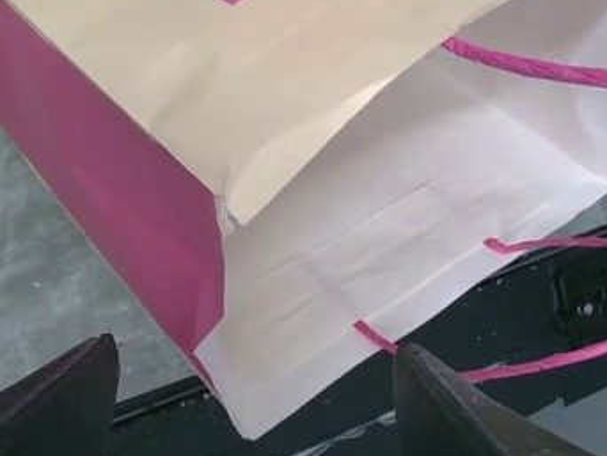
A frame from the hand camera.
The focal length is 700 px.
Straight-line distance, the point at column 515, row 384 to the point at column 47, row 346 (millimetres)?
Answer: About 356 mm
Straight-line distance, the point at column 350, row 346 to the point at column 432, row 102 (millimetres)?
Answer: About 121 mm
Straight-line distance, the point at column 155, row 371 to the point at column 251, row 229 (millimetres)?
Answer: About 179 mm
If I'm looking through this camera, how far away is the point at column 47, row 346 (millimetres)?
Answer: About 388 mm
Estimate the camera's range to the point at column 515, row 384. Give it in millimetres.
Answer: About 547 mm
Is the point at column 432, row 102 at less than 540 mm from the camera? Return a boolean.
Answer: True
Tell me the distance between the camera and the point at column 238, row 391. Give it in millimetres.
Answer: About 236 mm
